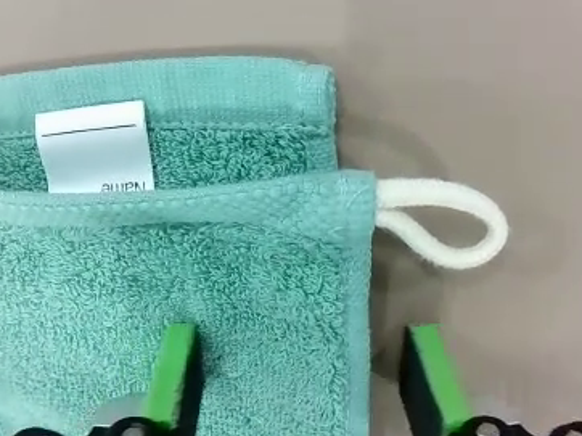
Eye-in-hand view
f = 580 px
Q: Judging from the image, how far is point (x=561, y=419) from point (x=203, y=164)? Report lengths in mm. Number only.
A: 129
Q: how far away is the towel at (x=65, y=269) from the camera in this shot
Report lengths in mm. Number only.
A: 150
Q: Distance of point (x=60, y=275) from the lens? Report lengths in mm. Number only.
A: 151
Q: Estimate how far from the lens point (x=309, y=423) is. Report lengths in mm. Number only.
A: 153
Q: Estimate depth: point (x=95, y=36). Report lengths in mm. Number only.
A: 135
